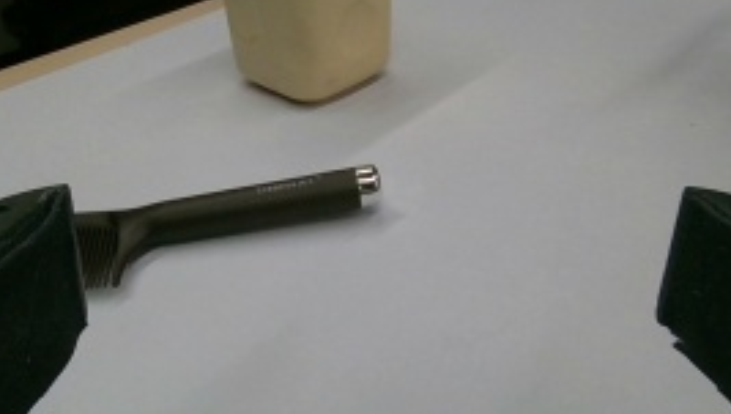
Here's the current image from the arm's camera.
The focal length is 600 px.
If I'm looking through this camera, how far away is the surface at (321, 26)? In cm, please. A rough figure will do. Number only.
33

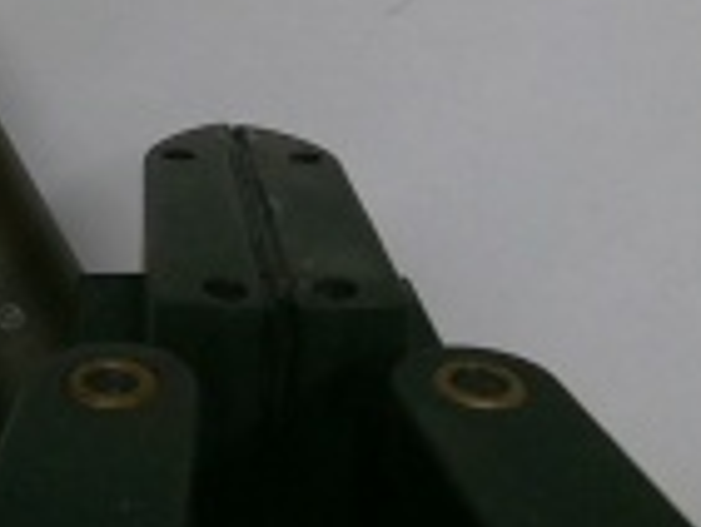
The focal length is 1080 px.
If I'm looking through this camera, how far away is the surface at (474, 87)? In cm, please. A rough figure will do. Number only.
14

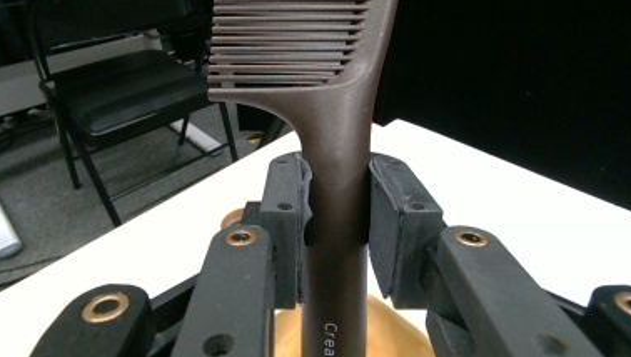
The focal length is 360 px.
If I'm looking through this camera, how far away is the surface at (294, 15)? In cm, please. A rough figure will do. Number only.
10

